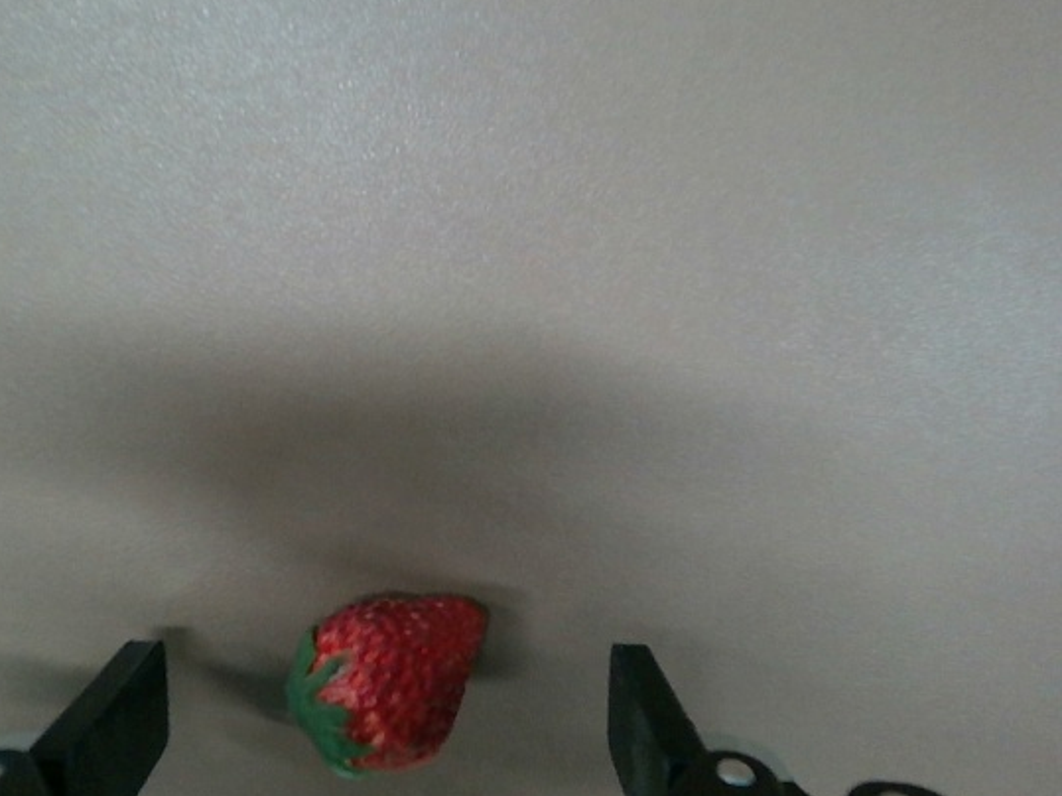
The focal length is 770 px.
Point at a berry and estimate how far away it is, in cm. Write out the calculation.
Pixel: (387, 678)
Opposite edges: (343, 774), (409, 595)
Size in pixels = √((409 - 343)² + (774 - 595)²) = 191 px
Physical size ≈ 3.4 cm
Depth = focal length × physical size / size in pixels = 770 × 3.4 / 191 = 13.7 cm
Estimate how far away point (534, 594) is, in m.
0.157
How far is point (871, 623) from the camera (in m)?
0.168
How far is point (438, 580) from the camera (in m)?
0.154
